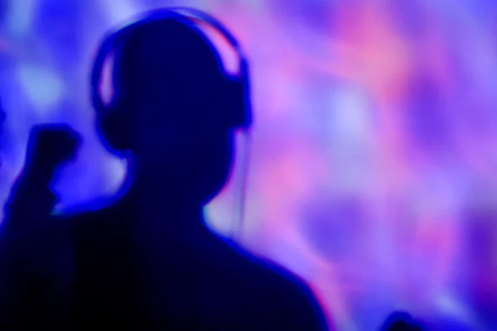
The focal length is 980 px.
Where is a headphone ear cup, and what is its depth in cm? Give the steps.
Pixel: (113, 128)
Opposite edges: (107, 107), (121, 151)
Size in pixels = sqrt((121 - 107)**2 + (151 - 107)**2) = 46 px
Actual size ~ 5.6 cm
Depth = focal length * actual size / size in pixels = 980 * 5.6 / 46 = 119.3 cm
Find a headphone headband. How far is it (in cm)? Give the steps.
Pixel: (159, 16)
Opposite edges: (99, 50), (243, 55)
Size in pixels = sqrt((243 - 99)**2 + (55 - 50)**2) = 144 px
Actual size ~ 17.5 cm
Depth = focal length * actual size / size in pixels = 980 * 17.5 / 144 = 119.1 cm
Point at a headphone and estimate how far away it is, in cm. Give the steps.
Pixel: (232, 82)
Opposite edges: (94, 60), (250, 102)
Size in pixels = sqrt((250 - 94)**2 + (102 - 60)**2) = 162 px
Actual size ~ 19.5 cm
Depth = focal length * actual size / size in pixels = 980 * 19.5 / 162 = 118.0 cm
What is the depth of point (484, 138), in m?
1.120
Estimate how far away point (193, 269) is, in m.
1.182
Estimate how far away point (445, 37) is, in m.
1.125
